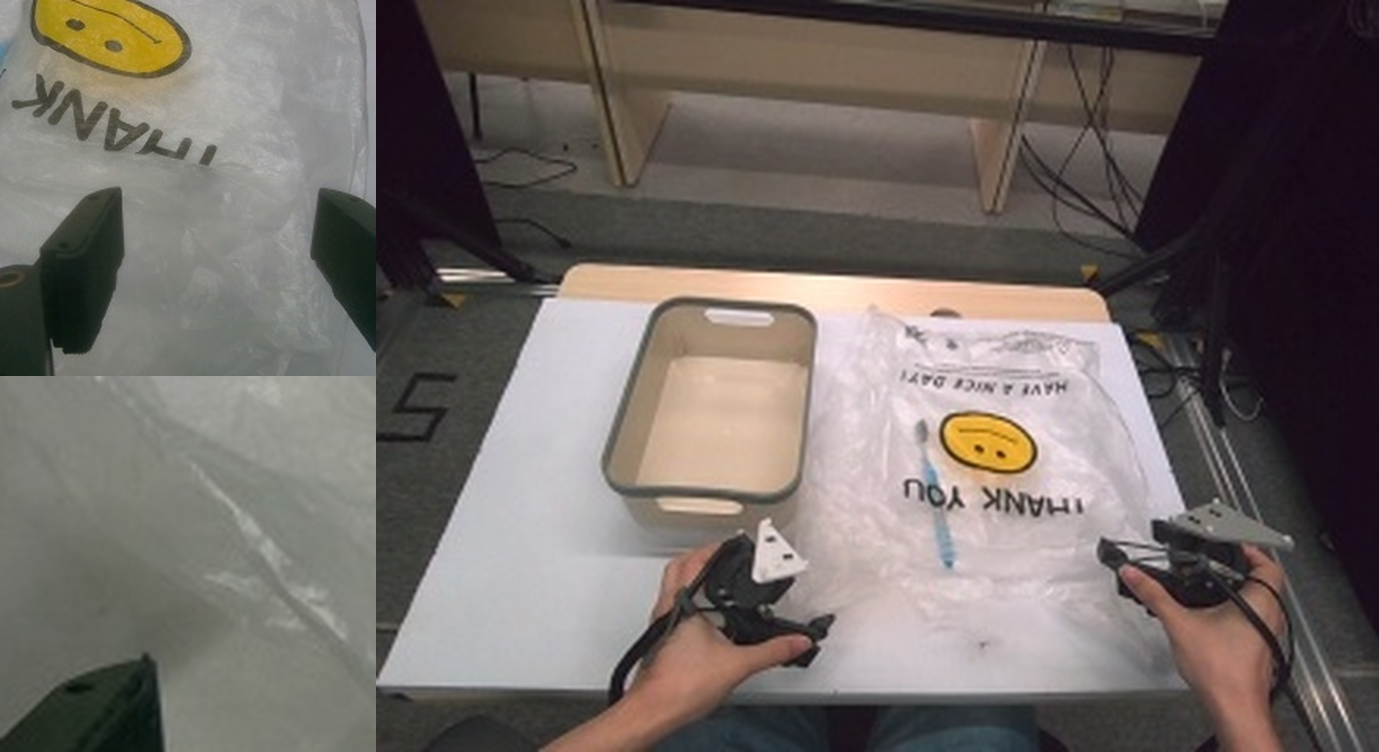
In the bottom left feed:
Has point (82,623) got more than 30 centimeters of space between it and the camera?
No.
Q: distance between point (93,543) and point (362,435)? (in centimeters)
5
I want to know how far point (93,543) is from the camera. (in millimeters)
159
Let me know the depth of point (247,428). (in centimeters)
16
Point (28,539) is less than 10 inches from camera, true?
Yes.
